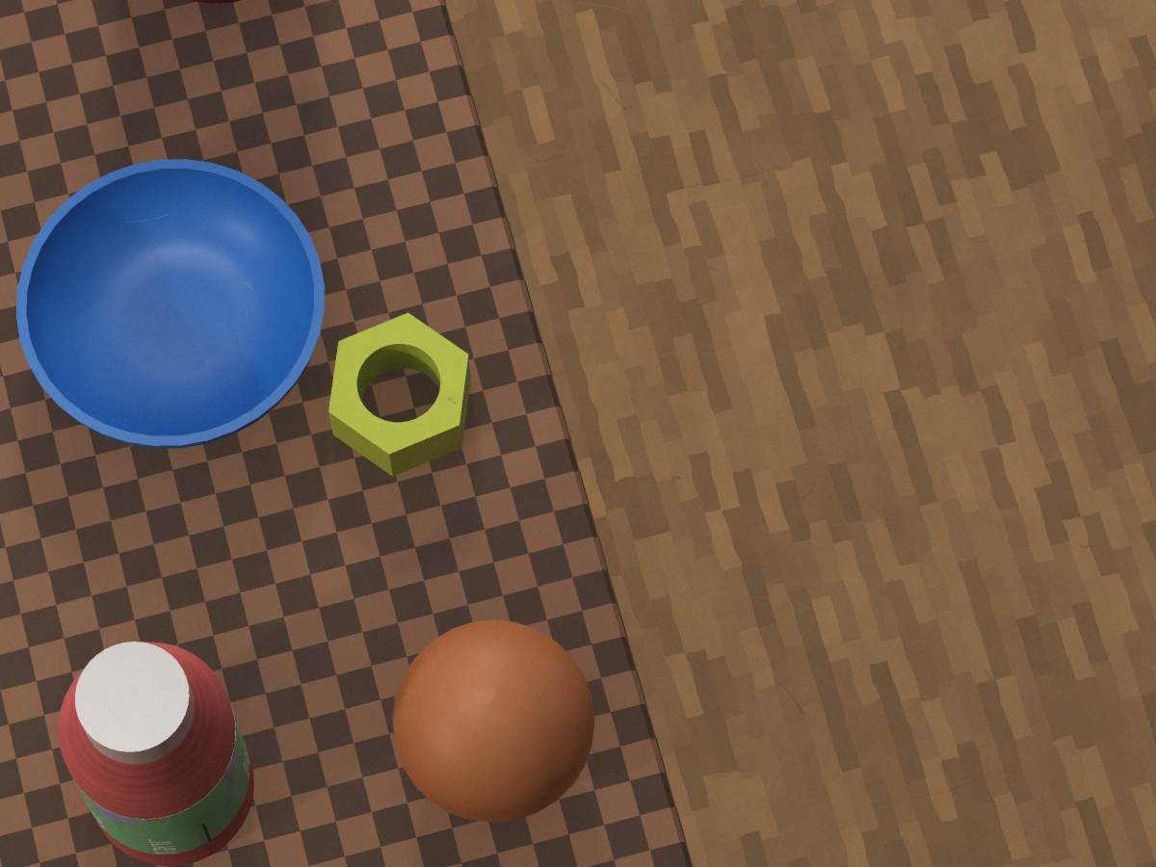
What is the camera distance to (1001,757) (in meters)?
1.739

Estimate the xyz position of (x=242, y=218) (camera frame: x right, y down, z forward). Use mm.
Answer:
(-101, -65, 1098)

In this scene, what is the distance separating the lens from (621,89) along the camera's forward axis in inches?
73.09

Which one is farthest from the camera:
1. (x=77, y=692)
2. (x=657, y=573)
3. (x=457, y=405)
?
(x=657, y=573)

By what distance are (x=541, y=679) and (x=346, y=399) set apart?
115 mm

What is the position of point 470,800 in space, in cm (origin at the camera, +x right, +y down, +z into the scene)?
(-3.0, 10.1, 101.0)

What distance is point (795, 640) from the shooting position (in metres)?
1.759

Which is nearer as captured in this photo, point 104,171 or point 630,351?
point 104,171

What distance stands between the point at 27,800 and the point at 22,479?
0.320ft

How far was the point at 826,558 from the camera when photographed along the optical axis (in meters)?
1.773

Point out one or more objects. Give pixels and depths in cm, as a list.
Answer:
- bottle (157, 752): 96.4 cm
- bowl (170, 303): 109.8 cm

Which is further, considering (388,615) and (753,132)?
(753,132)

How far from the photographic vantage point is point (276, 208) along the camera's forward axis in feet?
3.561

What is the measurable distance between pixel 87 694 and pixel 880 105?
963mm

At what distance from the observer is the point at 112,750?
959 millimetres

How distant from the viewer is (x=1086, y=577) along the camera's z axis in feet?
5.802

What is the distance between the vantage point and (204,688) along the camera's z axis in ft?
3.228

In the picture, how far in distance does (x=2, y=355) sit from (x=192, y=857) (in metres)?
0.167
